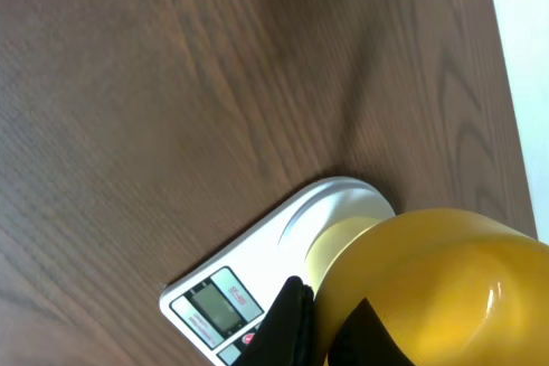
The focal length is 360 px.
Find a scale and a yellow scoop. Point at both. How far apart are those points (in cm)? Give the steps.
Scale: at (217, 302), depth ≈ 30.6 cm
Yellow scoop: at (482, 299), depth ≈ 10.6 cm
Offset in the image plane ≈ 15.4 cm
Depth offset = 30.6 - 10.6 = 20.0 cm
Distance = sqrt(offset in the image plane^2 + depth offset^2) = sqrt(15.4^2 + 20.0^2) = 25.2 cm
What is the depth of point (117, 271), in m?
0.274
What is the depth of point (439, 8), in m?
0.384
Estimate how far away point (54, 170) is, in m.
0.237
